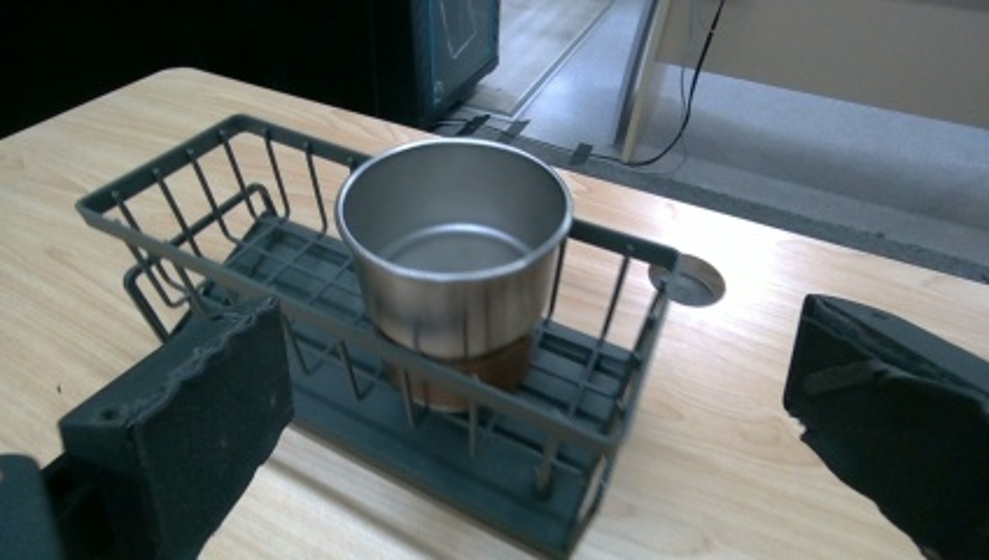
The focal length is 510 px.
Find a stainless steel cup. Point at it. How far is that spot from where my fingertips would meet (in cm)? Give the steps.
Where the fingertips would meet: at (533, 309), depth ≈ 11.2 cm
Stainless steel cup: at (456, 206), depth ≈ 21.4 cm
Forward = object depth - fingertip depth = 21.4 - 11.2 = 10.2 cm
Right of the fingertips ≈ -2.5 cm
Down from the fingertips ≈ -3.7 cm
Total distance = √(forward² + right² + down²) = √(10.2² + (-2.5)² + (-3.7)²) = 11.1 cm
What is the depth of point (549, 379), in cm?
23.4
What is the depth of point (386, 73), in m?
1.39
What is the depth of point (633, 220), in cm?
37.7
